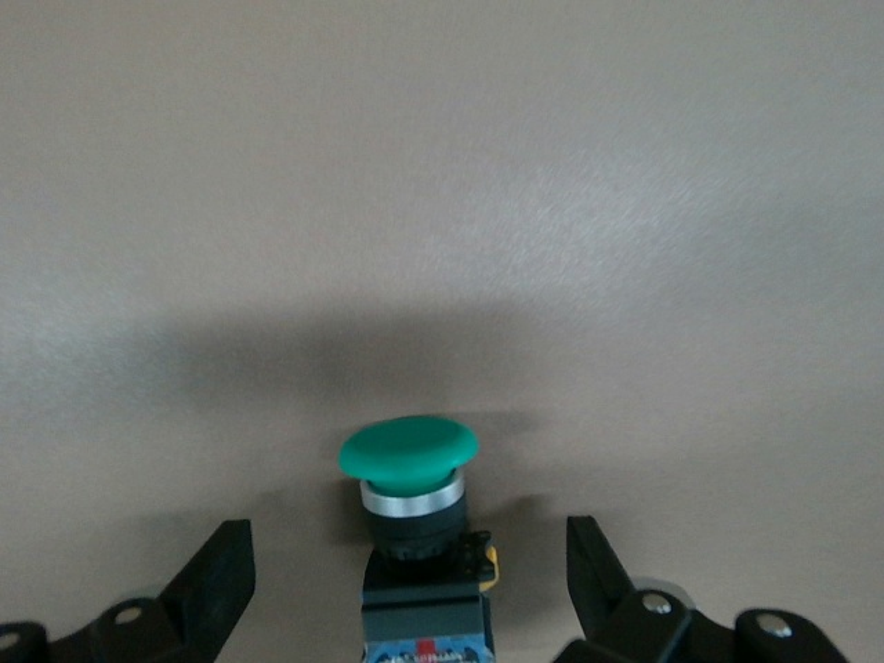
Operator: what is distance of the green cap to the camera
I need it in inches. Round it. Number only.
Robot: 6
